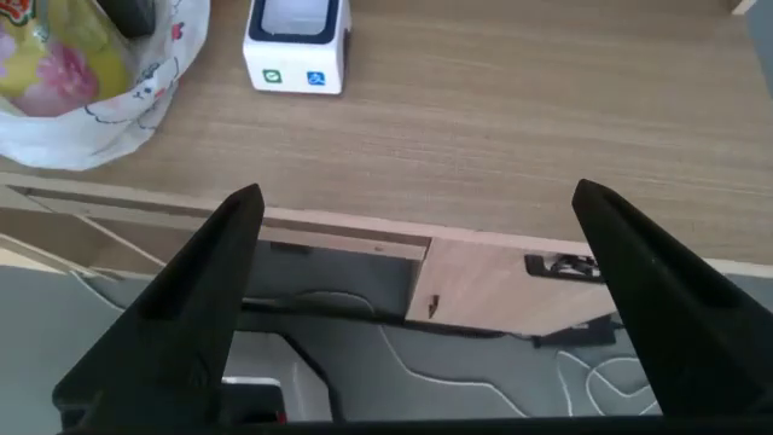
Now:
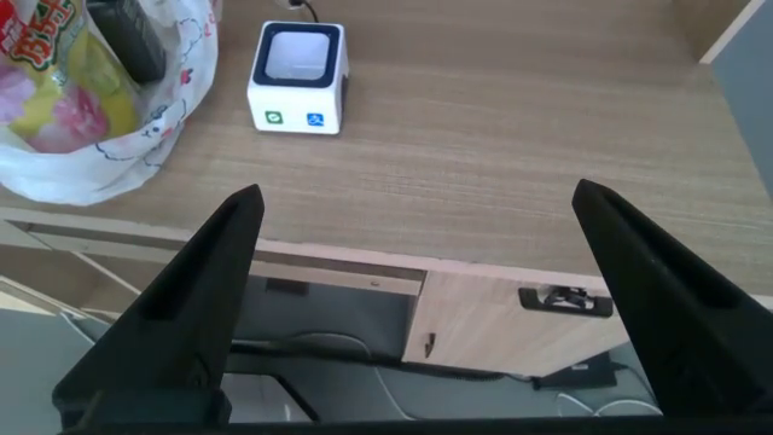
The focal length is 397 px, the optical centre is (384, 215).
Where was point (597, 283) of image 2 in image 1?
hidden
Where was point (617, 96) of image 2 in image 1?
[638, 52]
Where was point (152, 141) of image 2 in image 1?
[145, 103]
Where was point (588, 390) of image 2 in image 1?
[587, 348]
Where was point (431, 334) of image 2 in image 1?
[435, 295]
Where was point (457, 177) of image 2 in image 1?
[464, 140]
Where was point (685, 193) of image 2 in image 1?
[703, 159]
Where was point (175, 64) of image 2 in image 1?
[166, 17]
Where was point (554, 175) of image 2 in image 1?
[565, 140]
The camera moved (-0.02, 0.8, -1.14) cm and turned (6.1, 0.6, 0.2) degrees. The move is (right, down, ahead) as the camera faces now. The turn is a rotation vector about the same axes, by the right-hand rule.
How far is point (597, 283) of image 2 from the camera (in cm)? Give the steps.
Match in image 1: hidden, so can't triangulate
Estimated depth ≈ 37.8 cm
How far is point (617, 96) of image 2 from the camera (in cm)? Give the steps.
Match in image 1: (638, 52)
Lens distortion: small
Corrected for the turn = (638, 52) rotated by (-6.1, -0.6, -0.2) degrees = (623, 100)
Disparity in x = 623 - 617 = 6 px, too small to triangulate
Estimated depth ≈ 49.5 cm
